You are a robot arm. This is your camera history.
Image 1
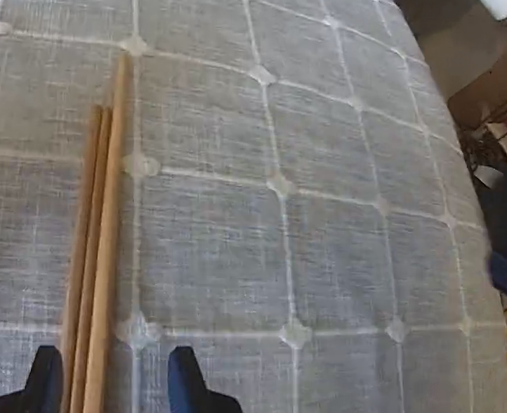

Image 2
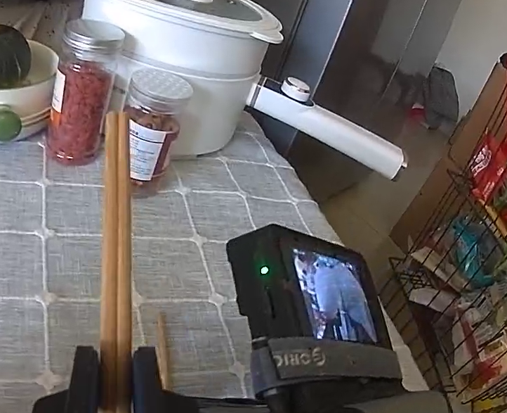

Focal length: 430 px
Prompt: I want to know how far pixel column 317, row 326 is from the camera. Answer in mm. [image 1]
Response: 197

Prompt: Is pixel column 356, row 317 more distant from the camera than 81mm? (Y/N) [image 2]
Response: Y

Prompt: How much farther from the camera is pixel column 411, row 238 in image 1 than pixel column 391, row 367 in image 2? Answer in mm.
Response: 73

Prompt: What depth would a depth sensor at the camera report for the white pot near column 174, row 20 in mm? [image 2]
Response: 383

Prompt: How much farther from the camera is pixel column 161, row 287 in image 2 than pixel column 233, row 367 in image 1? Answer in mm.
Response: 186

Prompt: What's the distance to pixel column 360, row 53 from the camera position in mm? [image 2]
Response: 715

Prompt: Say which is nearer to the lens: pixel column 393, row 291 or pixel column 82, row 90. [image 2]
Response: pixel column 82, row 90

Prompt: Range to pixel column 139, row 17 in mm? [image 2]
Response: 382

